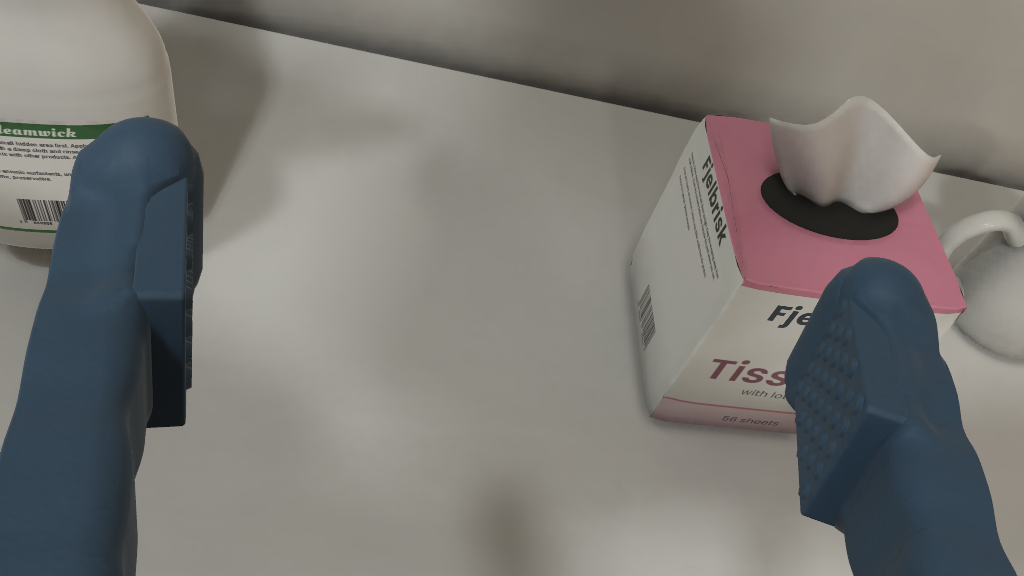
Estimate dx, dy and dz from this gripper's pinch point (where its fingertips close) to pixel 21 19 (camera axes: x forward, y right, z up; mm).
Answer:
(171, -188, 98)

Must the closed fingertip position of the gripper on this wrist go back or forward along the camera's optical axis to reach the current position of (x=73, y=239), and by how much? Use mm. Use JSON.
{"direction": "back", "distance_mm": 37}

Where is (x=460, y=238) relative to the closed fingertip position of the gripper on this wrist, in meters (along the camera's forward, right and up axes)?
(0.360, -0.033, 0.026)

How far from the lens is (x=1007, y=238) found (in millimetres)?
487

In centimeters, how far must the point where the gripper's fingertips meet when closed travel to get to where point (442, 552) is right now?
27.3

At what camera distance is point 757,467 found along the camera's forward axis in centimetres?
43.9

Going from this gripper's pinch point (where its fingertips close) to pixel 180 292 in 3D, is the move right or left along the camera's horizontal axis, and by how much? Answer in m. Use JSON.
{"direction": "left", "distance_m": 0.039}

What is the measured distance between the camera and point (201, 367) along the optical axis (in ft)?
1.337

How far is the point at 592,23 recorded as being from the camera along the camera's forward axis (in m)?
0.578

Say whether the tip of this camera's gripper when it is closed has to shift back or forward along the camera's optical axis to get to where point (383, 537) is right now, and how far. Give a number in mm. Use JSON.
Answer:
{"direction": "forward", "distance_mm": 238}

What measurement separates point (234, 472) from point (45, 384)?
12.57 inches

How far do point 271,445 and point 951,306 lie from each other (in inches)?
12.71

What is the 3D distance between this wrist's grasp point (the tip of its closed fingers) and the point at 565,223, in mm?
390

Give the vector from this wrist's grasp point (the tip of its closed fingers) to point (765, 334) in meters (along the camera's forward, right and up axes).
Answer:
(0.241, 0.117, -0.026)

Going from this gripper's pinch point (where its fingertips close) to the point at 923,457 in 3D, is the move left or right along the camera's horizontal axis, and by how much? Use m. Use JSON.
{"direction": "right", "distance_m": 0.050}

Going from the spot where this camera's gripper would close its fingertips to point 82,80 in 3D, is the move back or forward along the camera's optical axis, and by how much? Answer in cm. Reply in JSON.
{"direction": "forward", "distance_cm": 19.1}

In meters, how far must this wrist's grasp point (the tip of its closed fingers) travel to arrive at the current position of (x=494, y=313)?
0.331

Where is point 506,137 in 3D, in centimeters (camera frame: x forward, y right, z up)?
(56.2, -0.4, 10.5)

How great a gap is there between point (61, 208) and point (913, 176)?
0.395 meters

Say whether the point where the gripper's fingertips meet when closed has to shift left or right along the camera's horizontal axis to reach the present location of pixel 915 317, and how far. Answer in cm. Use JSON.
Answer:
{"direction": "right", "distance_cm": 6.1}
